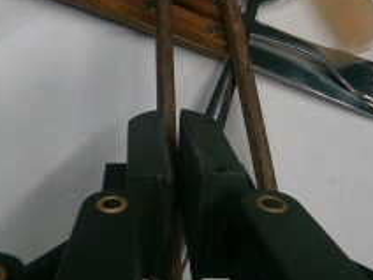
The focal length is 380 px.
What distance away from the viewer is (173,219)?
9.1 centimetres

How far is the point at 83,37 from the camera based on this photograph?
154 mm

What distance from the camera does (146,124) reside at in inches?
3.73

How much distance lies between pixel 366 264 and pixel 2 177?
0.130 m

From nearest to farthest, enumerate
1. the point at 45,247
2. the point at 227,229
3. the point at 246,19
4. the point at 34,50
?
1. the point at 227,229
2. the point at 45,247
3. the point at 34,50
4. the point at 246,19

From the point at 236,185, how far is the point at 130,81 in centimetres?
8.6

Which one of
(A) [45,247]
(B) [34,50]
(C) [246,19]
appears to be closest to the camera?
(A) [45,247]

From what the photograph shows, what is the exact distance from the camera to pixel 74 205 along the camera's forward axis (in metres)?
0.126

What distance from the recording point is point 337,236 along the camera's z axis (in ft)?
0.482

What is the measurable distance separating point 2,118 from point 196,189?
0.087 meters

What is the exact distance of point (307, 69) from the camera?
170 mm

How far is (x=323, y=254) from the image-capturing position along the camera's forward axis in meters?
0.062

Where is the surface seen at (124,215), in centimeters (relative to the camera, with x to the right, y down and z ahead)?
(-1.1, 1.3, 6.7)

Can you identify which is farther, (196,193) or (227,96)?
(227,96)

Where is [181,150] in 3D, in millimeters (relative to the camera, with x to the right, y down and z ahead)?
(-1, 2, 94)

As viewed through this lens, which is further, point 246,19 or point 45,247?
point 246,19

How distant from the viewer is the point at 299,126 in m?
0.163

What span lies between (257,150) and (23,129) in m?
0.081

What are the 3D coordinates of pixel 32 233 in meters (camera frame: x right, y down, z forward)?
(-0.049, 0.030, 0.119)

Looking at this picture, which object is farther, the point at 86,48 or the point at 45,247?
the point at 86,48

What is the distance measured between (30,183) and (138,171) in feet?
0.212

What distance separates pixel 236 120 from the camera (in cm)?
15.6

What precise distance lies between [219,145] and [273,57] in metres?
0.093
